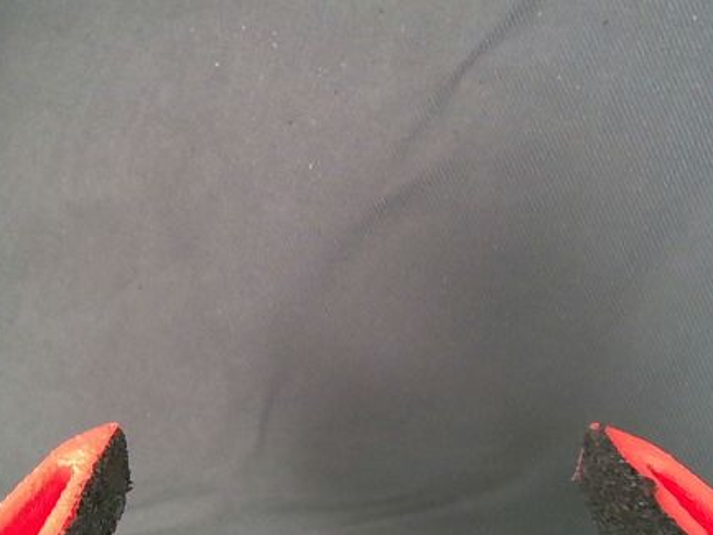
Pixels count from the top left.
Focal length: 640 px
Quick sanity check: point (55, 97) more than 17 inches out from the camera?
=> no
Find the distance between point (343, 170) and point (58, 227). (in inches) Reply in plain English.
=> The distance of point (343, 170) from point (58, 227) is about 3.5 inches.
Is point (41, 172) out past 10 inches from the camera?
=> no
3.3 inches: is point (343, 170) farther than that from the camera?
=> yes
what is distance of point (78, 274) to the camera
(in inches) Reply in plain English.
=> In this image, the depth of point (78, 274) is roughly 7.5 inches.
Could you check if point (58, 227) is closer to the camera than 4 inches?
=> no
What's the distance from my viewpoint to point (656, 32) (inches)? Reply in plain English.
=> The camera sees point (656, 32) at a depth of 6.7 inches.
